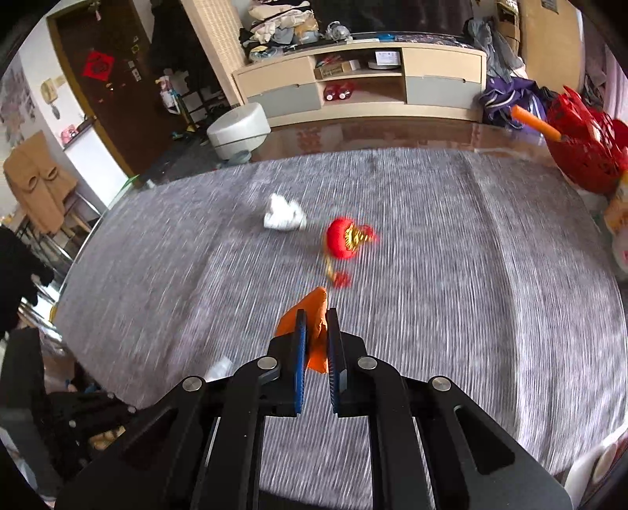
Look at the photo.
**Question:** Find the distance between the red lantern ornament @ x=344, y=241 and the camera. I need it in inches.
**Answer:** roughly 8.3 inches

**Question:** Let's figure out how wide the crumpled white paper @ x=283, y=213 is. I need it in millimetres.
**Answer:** roughly 44 millimetres

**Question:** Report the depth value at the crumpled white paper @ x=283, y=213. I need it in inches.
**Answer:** roughly 9.3 inches

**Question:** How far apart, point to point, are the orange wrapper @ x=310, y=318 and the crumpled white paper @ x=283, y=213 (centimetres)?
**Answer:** roughly 14.4 centimetres

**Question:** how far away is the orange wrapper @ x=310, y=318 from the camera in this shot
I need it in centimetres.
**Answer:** roughly 11.4 centimetres

